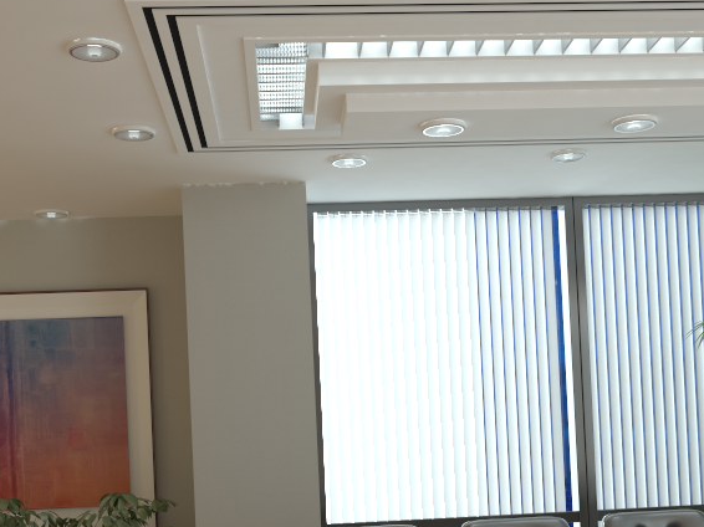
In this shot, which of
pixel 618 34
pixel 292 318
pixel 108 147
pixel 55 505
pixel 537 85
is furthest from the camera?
pixel 55 505

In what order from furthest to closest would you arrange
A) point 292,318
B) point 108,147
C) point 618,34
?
1. point 292,318
2. point 108,147
3. point 618,34

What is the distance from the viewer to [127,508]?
768cm

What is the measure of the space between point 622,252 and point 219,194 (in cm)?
299

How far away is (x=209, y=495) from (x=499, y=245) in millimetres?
2781

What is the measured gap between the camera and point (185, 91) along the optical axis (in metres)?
5.31

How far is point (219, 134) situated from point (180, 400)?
2479mm

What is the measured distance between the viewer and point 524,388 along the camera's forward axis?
7.87m

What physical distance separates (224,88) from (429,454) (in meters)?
3.47

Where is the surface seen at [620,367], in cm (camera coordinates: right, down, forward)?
(196, 76, 798)

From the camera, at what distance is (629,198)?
802cm

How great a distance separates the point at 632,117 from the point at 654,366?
3054mm

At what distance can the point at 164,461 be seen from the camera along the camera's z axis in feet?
25.5

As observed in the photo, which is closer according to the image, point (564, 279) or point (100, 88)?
point (100, 88)

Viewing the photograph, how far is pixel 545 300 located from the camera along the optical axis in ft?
26.3

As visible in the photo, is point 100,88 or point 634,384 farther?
point 634,384

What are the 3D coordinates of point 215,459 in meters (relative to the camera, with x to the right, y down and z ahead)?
(-0.87, 1.24, 6.89)

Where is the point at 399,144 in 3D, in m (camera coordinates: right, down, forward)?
(0.27, -0.66, 6.39)

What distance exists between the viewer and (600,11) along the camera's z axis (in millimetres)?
4560

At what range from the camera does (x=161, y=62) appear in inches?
195

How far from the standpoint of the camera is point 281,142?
6.23 m

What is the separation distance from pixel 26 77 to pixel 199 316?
2314 mm

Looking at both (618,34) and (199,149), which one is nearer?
(618,34)
